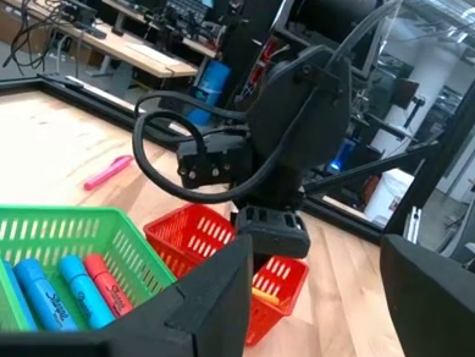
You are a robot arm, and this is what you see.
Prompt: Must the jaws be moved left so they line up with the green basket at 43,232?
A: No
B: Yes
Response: B

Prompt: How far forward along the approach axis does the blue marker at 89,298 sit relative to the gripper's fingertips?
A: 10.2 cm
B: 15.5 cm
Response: B

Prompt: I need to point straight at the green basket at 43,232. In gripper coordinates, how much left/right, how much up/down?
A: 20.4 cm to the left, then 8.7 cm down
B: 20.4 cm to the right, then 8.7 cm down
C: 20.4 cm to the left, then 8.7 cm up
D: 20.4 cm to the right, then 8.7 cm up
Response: A

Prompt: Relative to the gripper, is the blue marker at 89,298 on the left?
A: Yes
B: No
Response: A

